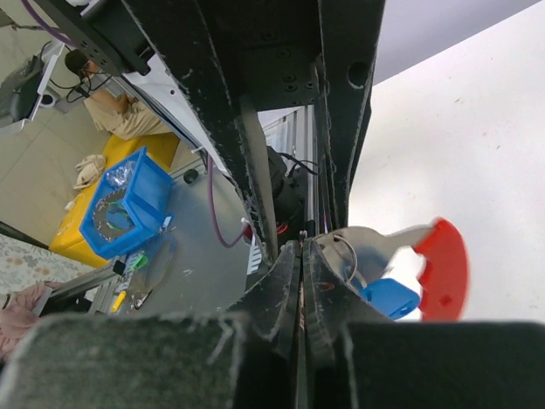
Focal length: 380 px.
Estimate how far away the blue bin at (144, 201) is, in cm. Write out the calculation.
True size ≈ 24.3 cm
Edges: (84, 237), (168, 175)
Size in pixels = √((168 - 84)² + (237 - 175)²) = 104 px
Depth = focal length × true size / size in pixels = 380 × 24.3 / 104 = 88.8 cm
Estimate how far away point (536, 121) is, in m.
0.503
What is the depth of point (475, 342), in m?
0.032
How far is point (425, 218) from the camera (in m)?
0.507
